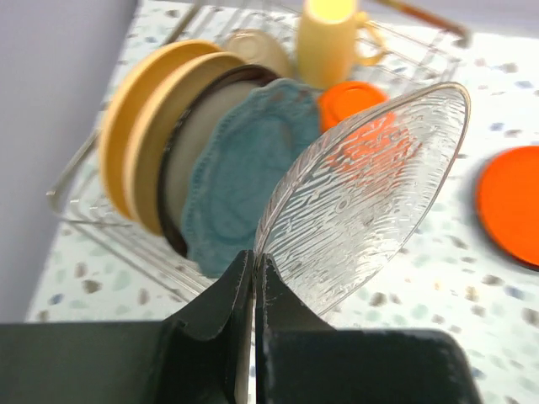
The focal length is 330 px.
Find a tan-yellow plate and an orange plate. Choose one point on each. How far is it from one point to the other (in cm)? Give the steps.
Tan-yellow plate: at (160, 114), depth: about 24.9 cm
Orange plate: at (508, 191), depth: about 40.4 cm
Offset in the image plane: about 38.1 cm
Depth offset = 40.4 - 24.9 = 15.5 cm
Distance = sqrt(offset in the image plane^2 + depth offset^2) = sqrt(38.1^2 + 15.5^2) = 41.1 cm
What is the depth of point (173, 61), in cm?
27.0
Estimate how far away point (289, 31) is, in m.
0.51
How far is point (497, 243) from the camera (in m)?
0.38
